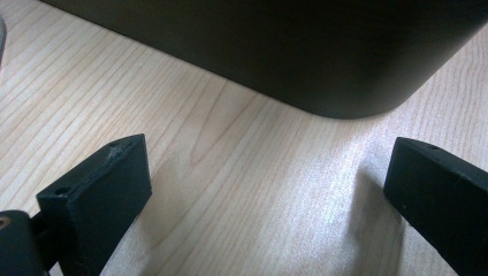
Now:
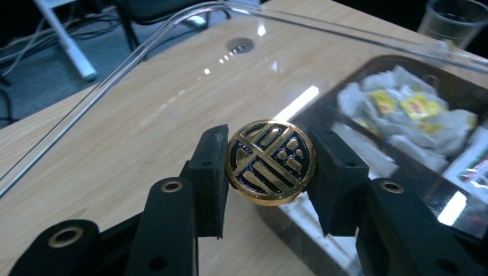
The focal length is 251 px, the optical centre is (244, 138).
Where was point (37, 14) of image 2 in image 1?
out of view
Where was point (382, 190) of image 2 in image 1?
on the gripper
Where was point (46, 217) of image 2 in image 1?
out of view
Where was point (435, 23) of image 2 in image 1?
out of view
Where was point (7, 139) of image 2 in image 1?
out of view
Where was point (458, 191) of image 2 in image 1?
out of view
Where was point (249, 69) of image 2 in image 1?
out of view
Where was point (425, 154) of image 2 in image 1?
out of view
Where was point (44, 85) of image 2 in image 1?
out of view
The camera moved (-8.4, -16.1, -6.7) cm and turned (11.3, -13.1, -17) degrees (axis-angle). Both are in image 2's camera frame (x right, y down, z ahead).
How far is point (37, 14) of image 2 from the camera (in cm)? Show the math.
Match in image 1: out of view, so can't triangulate
Estimated depth ≈ 156.2 cm
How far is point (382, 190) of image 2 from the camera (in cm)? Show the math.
Match in image 1: it moves with the camera, so can't triangulate
Estimated depth ≈ 6.9 cm
